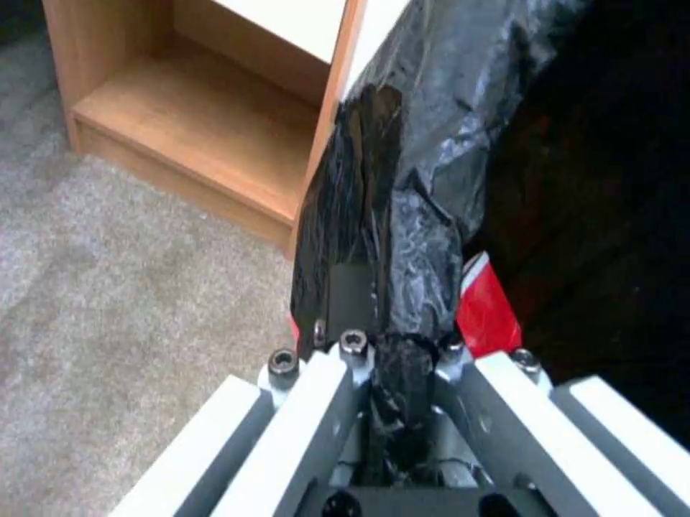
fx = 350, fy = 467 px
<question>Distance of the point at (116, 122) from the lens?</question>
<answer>21.8 inches</answer>
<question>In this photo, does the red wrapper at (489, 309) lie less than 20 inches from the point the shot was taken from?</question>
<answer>yes</answer>
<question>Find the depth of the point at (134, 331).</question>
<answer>18.4 inches</answer>
